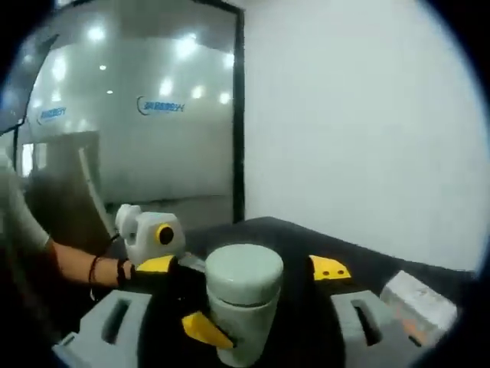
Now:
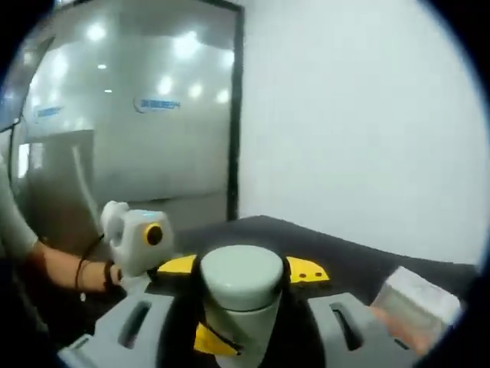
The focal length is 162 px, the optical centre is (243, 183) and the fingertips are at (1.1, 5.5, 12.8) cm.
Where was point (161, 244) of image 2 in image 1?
[172, 243]
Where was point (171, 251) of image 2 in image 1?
[181, 249]
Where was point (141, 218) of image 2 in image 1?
[153, 220]
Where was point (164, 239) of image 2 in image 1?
[175, 239]
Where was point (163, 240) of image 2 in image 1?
[174, 239]
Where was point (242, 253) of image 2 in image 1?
[245, 252]
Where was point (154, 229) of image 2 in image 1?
[165, 230]
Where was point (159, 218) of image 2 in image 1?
[170, 220]
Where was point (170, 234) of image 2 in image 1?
[181, 234]
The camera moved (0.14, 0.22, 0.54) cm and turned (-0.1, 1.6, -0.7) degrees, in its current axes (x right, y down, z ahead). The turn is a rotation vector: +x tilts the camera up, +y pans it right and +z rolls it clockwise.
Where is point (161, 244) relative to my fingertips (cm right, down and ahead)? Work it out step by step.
Match in image 1: (172, 243)
Lens distortion: too large to triangulate
Depth ≈ 15.3 cm
Right of the camera ≈ -9.0 cm
Down from the camera ≈ 6.7 cm
From the fingertips = (right, down, depth) - fingertips = (-9.0, 6.7, 15.3) - (1.1, 5.5, 12.8) = (-10.1, 1.2, 2.5) cm
Between the fingers? no
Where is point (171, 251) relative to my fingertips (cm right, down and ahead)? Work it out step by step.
Match in image 1: (181, 249)
Lens distortion: too large to triangulate
Depth ≈ 16.5 cm
Right of the camera ≈ -8.6 cm
Down from the camera ≈ 8.0 cm
From the fingertips = (right, down, depth) - fingertips = (-8.6, 8.0, 16.5) - (1.1, 5.5, 12.8) = (-9.7, 2.5, 3.7) cm
Between the fingers? no
